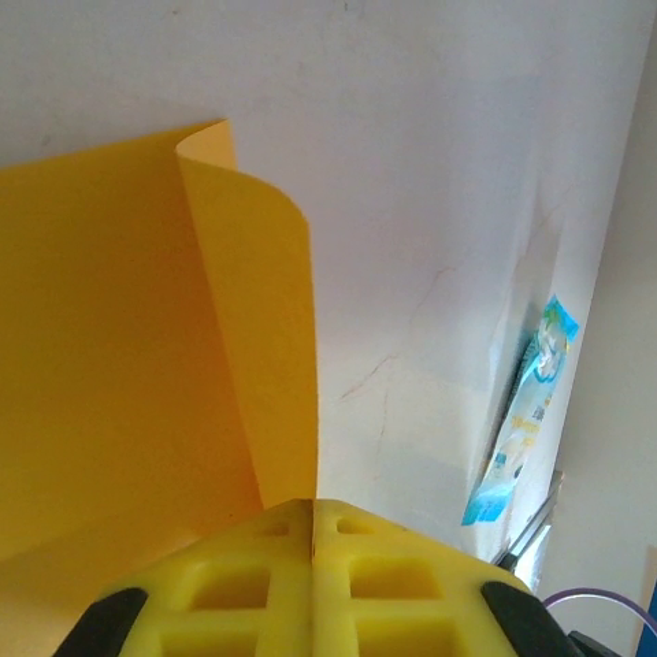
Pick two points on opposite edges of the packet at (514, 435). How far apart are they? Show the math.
Actual size ≈ 17.7 cm
Edge pixels: (480, 523), (565, 308)
Apparent size = √((565 - 480)² + (523 - 308)²) = 231 px
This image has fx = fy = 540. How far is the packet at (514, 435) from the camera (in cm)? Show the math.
Distance = focal length · actual size / apparent size = 540 · 17.7 / 231 = 41.4 cm
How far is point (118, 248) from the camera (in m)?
0.116
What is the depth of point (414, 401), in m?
0.262
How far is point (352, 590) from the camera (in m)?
0.071
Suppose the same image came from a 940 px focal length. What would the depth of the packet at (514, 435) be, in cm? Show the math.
Distance = focal length · actual size / apparent size = 940 · 17.7 / 231 = 72.0 cm
